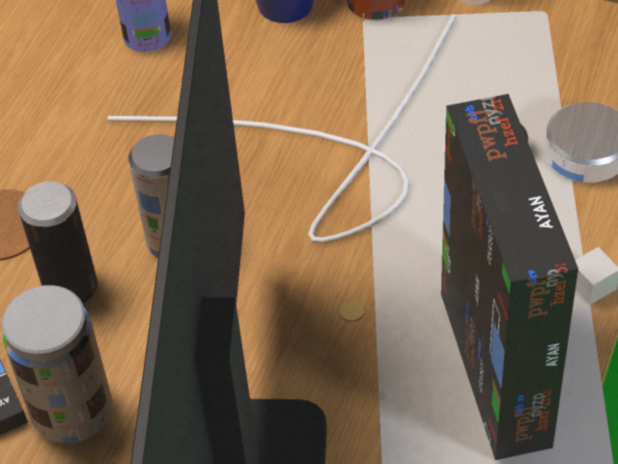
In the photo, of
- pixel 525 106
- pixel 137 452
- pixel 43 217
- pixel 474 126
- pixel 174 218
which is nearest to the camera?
pixel 137 452

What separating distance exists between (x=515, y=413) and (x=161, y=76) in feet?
1.94

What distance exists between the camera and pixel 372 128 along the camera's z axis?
1.64 meters

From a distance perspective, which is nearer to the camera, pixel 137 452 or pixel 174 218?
pixel 137 452

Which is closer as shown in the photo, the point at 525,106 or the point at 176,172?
the point at 176,172

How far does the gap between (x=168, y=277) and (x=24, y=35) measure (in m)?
0.80

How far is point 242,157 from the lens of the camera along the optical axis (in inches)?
63.91

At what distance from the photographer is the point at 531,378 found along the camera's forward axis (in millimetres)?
1294

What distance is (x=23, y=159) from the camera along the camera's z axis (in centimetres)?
163.6

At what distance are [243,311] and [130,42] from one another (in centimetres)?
37.4

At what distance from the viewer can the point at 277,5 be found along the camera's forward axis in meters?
1.71

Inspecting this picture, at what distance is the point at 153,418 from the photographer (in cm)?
96.5

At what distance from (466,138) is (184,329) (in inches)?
12.21

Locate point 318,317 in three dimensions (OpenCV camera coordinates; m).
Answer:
(0.009, 0.081, 1.494)

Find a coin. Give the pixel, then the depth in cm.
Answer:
(351,310), 149.5 cm

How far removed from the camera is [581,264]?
1477mm

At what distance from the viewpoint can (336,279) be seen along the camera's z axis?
1.52 meters

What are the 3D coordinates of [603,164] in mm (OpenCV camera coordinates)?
(290, -66, 1553)
